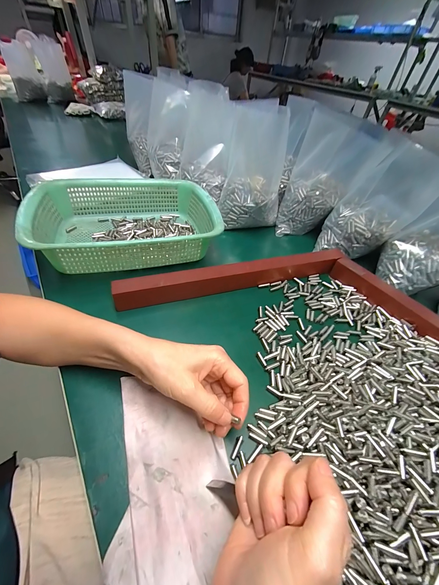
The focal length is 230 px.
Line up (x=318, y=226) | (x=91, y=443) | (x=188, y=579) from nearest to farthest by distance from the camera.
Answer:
(x=188, y=579), (x=91, y=443), (x=318, y=226)

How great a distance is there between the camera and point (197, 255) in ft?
1.350

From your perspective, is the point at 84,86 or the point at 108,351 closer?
the point at 108,351

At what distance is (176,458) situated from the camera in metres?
0.218

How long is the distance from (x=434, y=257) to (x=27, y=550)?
68.0 centimetres

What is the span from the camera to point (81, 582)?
0.945ft

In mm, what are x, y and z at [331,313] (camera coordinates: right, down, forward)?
(177, 33, 366)

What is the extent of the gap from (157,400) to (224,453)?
88 mm

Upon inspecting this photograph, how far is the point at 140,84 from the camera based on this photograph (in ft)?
1.953

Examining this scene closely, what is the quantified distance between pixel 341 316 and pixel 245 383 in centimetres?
22.3

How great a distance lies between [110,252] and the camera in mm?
340

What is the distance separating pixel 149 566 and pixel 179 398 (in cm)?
11.5

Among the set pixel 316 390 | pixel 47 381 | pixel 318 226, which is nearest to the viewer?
pixel 316 390

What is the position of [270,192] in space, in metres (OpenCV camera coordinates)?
(0.106, -0.206, 0.480)

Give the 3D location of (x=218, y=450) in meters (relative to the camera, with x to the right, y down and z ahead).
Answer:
(-0.001, 0.153, 0.224)

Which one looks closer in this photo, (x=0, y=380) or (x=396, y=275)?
(x=396, y=275)

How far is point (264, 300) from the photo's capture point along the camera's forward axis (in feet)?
1.230

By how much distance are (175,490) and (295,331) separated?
23.1cm

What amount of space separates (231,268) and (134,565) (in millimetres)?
320

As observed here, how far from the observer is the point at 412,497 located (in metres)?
0.201

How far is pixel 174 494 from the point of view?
0.200m

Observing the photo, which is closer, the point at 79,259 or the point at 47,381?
the point at 79,259

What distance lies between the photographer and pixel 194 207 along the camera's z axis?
498 mm
